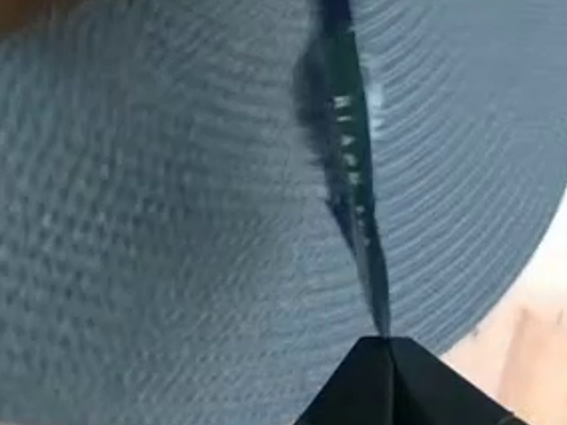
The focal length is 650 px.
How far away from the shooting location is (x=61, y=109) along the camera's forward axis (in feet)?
0.498

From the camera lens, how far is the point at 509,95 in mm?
246

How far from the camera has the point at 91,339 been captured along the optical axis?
14.8 centimetres

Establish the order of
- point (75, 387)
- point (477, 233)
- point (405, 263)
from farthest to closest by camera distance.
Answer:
point (477, 233) → point (405, 263) → point (75, 387)

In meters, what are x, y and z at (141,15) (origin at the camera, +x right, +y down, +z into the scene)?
(-0.034, -0.048, 0.164)

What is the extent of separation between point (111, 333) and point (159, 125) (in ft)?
0.170

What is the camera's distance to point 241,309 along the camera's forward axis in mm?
174

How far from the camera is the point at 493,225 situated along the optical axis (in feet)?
0.774

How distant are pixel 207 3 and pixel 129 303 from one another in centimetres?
8.0

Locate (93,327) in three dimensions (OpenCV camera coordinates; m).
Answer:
(-0.043, 0.026, 0.149)

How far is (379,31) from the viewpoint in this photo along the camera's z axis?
8.25 inches

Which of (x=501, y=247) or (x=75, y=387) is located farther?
(x=501, y=247)

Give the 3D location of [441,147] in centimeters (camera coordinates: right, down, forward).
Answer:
(5.5, -2.2, 22.3)

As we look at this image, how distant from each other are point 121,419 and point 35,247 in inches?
1.76

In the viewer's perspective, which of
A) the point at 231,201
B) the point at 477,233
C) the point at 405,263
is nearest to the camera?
the point at 231,201

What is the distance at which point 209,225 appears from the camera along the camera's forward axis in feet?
0.558

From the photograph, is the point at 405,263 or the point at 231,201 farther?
the point at 405,263

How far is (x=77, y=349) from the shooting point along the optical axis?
0.146 meters

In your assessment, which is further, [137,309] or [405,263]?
[405,263]

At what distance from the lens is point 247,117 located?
0.179m

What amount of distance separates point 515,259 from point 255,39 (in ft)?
0.430

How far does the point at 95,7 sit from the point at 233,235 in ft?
0.210

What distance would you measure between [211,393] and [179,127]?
0.069m
